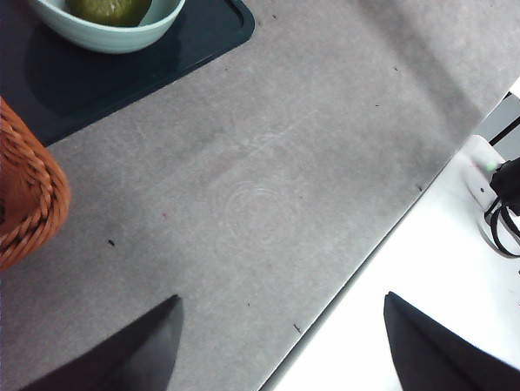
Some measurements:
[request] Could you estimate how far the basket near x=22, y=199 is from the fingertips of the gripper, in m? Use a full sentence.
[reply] The gap between the jaw tips and the basket near x=22, y=199 is about 0.200 m.
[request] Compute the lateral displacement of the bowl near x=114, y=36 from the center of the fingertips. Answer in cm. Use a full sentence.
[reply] Laterally, the bowl near x=114, y=36 lies away from the gripper tips by 12.5 cm to the left.
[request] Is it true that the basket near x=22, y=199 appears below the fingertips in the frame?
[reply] No.
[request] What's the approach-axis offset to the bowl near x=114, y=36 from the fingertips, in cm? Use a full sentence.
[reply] Projected onto the approach axis, the distance from the fingertips to the bowl near x=114, y=36 comes to 20.9 cm.
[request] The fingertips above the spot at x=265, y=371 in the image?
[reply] Yes.
